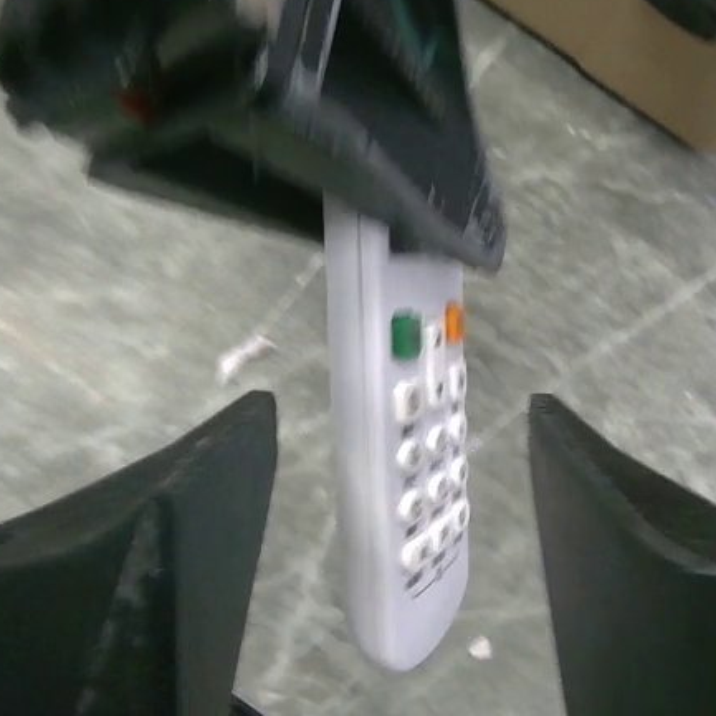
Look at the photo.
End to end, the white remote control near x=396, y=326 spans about 3.6 inches.
